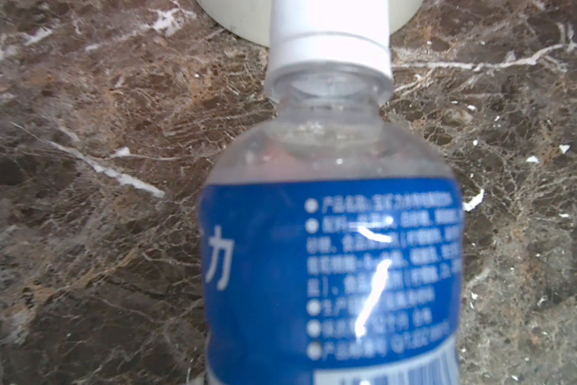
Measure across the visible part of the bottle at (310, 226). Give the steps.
Real size ≈ 5.1 cm
Endpoints: (199, 226), (462, 226)
Apparent size = 462 - 199 = 263 px
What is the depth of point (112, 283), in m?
0.18
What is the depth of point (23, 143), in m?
0.21
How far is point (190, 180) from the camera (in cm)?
20.8
